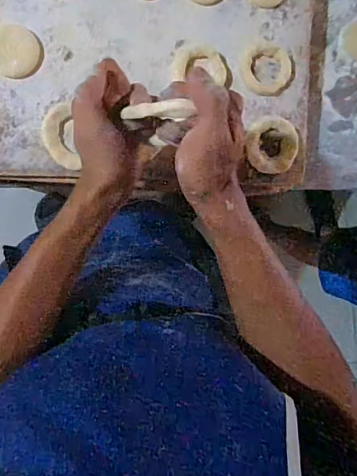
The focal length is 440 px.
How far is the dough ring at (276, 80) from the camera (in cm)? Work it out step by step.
Edges: (240, 68), (293, 68)
Actual size ≈ 5.9 cm
Size in the image = 293 - 240 = 53 px
Depth = focal length · actual size / size in the image = 440 · 5.9 / 53 = 49.0 cm
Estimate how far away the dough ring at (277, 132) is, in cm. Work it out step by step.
Edges: (271, 116), (271, 175)
Actual size ≈ 6.5 cm
Size in the image = 175 - 116 = 59 px
Depth = focal length · actual size / size in the image = 440 · 6.5 / 59 = 48.5 cm
